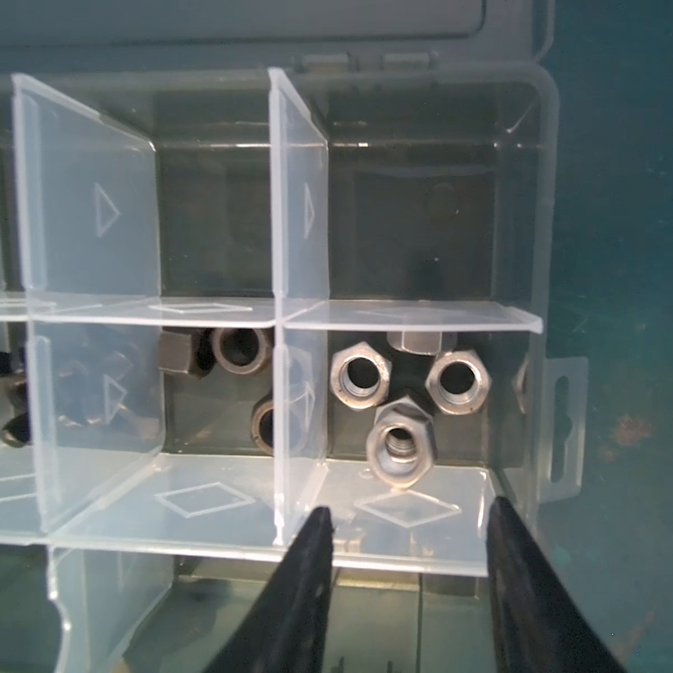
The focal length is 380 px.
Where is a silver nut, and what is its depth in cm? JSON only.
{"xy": [400, 445], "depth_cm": 14.8}
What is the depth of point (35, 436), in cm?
11.4
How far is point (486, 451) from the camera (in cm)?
15.9
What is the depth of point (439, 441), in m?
0.16
